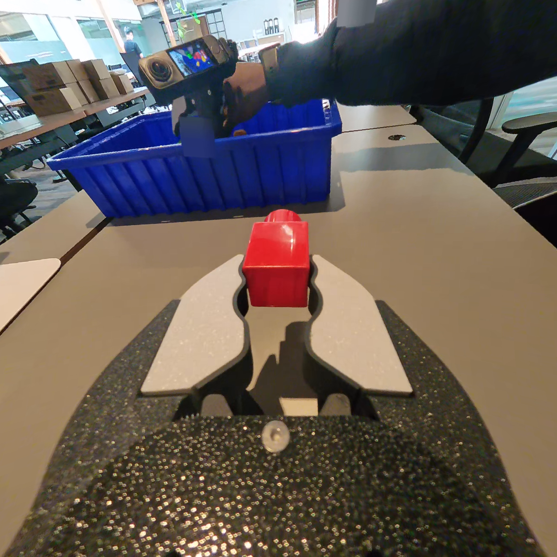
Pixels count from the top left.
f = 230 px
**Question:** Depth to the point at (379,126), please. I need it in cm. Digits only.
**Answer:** 55.8

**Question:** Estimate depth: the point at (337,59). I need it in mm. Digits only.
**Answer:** 310

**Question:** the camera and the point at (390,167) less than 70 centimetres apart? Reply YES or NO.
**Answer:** YES

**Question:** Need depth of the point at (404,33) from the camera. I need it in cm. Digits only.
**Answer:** 28.0

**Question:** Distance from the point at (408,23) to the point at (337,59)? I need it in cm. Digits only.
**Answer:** 8.2

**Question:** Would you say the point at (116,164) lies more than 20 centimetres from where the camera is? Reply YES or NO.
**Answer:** YES

